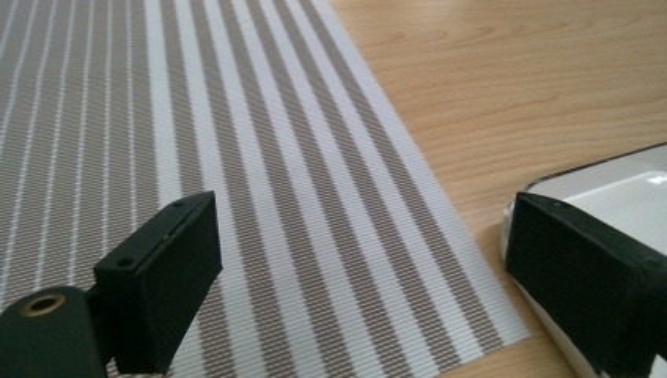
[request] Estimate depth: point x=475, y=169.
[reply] 206 millimetres
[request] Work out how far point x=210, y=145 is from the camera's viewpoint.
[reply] 193 millimetres
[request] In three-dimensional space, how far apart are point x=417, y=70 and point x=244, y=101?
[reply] 132 millimetres
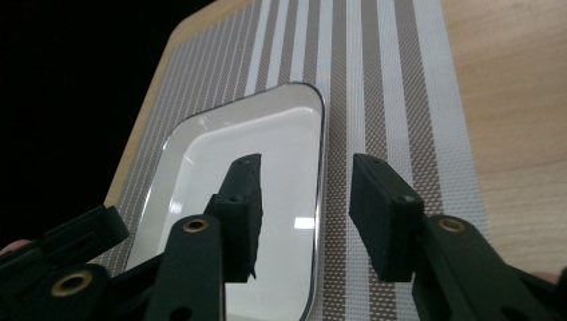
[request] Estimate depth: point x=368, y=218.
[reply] 84 millimetres
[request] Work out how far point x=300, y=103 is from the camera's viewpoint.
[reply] 199 millimetres
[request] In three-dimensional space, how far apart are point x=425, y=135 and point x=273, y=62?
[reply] 142 millimetres
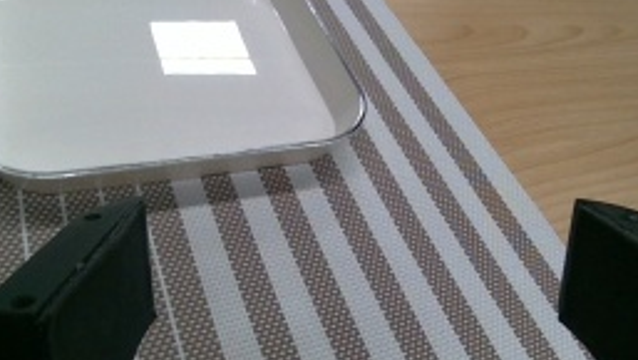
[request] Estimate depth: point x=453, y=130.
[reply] 256 millimetres
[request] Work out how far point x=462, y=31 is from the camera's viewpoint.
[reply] 321 millimetres
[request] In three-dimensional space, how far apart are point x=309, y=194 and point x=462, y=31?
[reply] 171 millimetres
